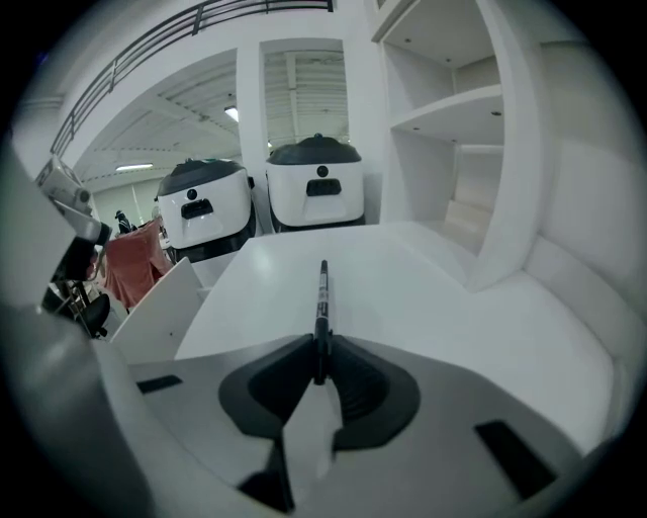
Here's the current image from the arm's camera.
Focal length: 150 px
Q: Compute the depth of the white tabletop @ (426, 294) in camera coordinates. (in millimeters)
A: 167
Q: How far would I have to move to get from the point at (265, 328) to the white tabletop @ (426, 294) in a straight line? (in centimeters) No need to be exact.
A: 19
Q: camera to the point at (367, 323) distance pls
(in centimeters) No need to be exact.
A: 14
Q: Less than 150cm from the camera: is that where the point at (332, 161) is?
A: Yes
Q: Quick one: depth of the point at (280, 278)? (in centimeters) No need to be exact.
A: 22
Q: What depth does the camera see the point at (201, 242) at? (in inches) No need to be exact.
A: 27
